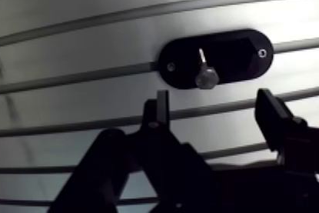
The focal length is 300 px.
how big is the black oval holder at x=241, y=54 lengthwise
Answer in centimeters.
=> About 10.6 centimetres
Report the depth value at the black oval holder at x=241, y=54. Answer in centimeters.
=> About 24.9 centimetres
